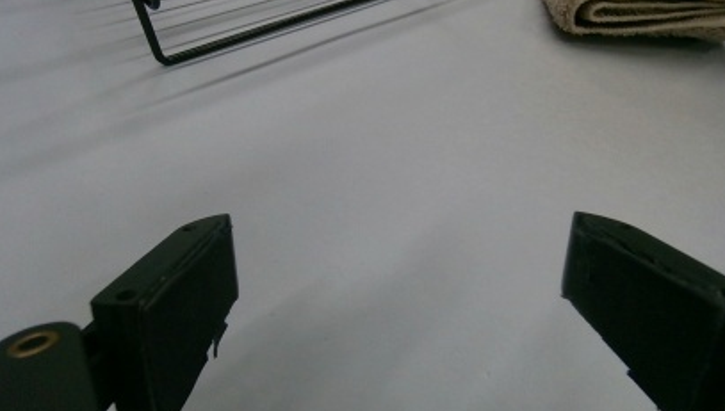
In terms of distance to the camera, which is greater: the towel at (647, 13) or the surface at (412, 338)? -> the towel at (647, 13)
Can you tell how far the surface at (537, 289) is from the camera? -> approximately 0.14 metres
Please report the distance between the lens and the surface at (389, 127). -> approximately 0.19 metres
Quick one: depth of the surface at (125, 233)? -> approximately 0.14 metres
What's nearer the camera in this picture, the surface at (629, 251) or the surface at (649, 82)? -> the surface at (629, 251)
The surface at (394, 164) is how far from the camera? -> approximately 0.17 metres
